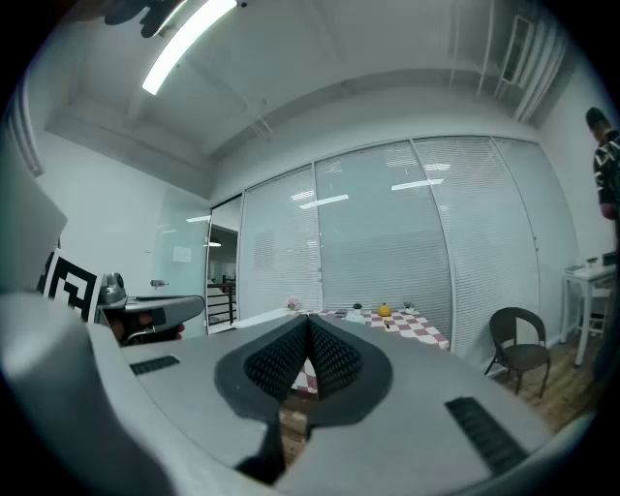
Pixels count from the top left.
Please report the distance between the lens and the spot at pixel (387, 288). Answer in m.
about 1.06 metres
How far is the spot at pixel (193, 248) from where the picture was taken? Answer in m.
about 1.93 metres
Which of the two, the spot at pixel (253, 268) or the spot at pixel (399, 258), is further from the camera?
the spot at pixel (253, 268)
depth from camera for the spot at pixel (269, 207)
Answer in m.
about 1.70 metres
